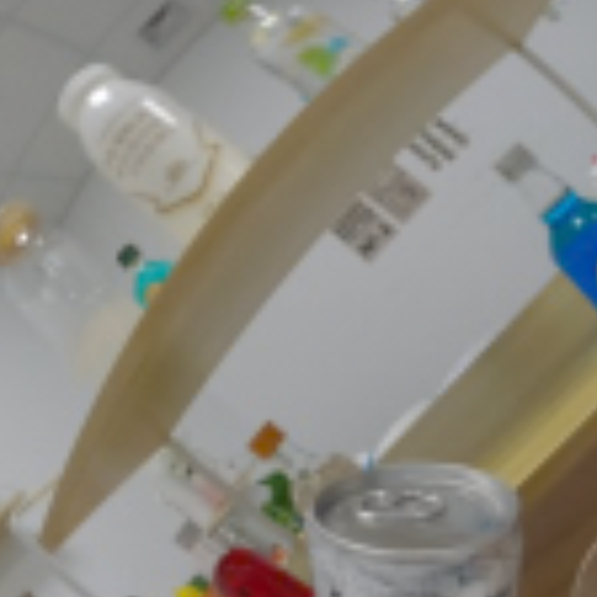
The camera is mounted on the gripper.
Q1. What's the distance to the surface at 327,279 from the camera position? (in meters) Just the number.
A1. 2.04

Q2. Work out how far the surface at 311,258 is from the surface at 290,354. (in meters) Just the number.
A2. 0.44

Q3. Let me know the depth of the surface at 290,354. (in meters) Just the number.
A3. 2.11

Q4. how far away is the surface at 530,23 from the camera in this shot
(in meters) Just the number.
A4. 0.27

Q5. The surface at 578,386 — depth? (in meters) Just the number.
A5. 0.18

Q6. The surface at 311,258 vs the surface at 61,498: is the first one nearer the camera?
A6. No

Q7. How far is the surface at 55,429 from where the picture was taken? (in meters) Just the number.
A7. 1.31

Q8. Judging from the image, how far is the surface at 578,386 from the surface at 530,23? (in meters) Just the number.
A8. 0.27

